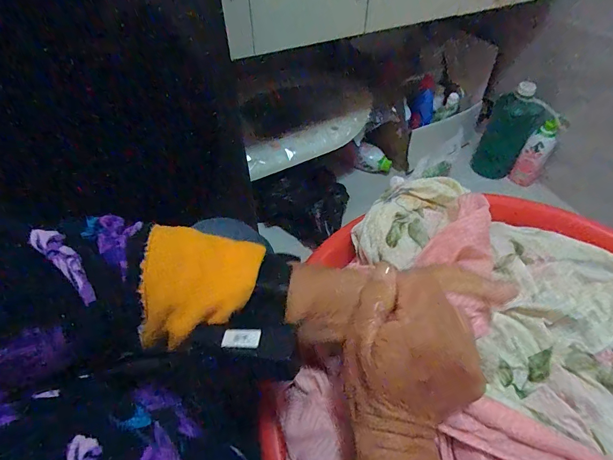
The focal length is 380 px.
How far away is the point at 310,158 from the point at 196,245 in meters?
0.686

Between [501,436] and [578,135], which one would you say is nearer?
[501,436]

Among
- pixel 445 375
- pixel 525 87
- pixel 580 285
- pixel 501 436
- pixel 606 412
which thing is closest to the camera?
pixel 445 375

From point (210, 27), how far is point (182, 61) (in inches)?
3.16

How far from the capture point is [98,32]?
40.3 centimetres

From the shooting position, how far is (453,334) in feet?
0.743

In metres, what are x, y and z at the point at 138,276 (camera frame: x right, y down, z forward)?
(-0.110, 0.030, 0.249)

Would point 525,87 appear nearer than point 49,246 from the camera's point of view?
No

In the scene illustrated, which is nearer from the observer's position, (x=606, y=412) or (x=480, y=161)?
(x=606, y=412)

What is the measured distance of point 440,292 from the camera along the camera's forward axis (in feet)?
0.775

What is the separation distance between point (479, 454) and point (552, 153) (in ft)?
3.386

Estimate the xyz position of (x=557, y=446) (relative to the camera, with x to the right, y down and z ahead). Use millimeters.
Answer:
(166, 143, 252)

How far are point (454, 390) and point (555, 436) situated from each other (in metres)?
0.093

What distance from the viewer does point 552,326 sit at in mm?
355

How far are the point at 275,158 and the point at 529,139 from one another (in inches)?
26.65

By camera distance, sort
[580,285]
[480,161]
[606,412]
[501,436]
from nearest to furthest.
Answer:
[501,436], [606,412], [580,285], [480,161]

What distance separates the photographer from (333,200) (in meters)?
0.972

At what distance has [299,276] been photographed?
0.920 ft

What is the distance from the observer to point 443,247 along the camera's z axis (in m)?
0.343

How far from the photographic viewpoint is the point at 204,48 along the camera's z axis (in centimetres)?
54.0

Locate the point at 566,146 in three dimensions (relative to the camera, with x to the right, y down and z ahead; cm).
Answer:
(69.7, -22.3, 102.0)

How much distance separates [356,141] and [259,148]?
26.6cm

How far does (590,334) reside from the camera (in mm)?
340
